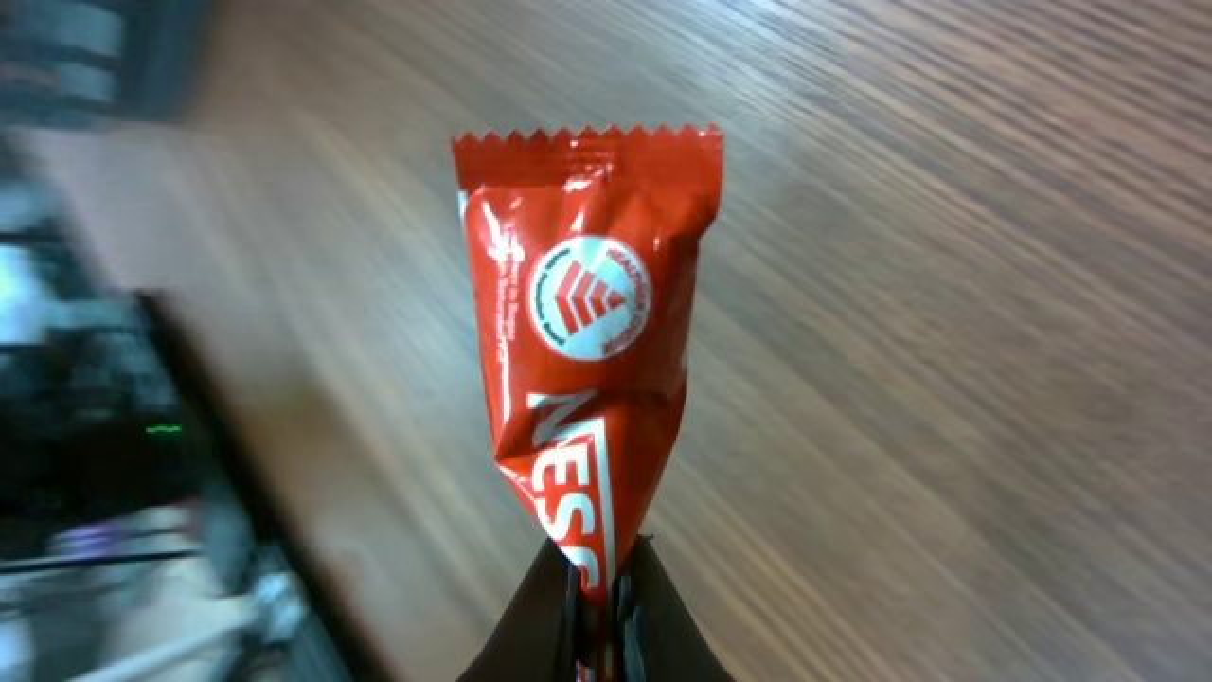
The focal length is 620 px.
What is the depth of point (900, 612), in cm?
17.1
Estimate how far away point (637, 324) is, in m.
0.075
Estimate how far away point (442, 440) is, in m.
0.284
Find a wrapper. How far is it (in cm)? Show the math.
Position in the image: (597, 323)
Opposite edges: (587, 129), (611, 585)
Span in pixels = sqrt((611 - 587)^2 + (585 - 129)^2) = 457 px
Actual span ≈ 5.7 cm
Distance = focal length * actual span / span in pixels = 620 * 5.7 / 457 = 7.7 cm
